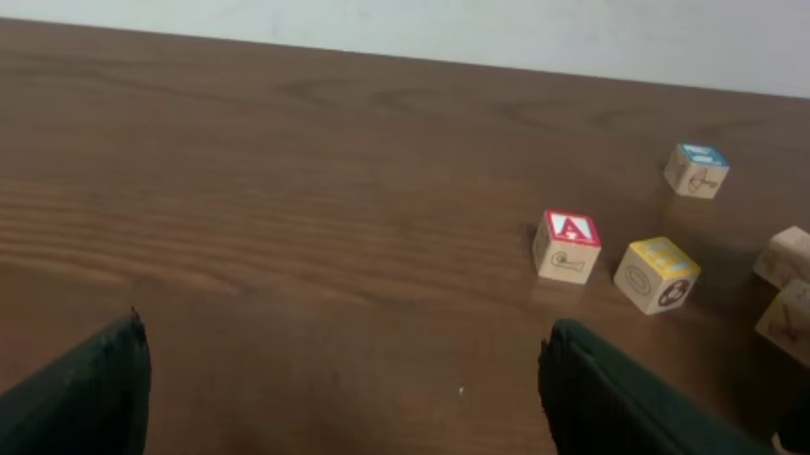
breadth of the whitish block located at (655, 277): 40 millimeters
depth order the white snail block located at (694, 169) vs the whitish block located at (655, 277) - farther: the white snail block
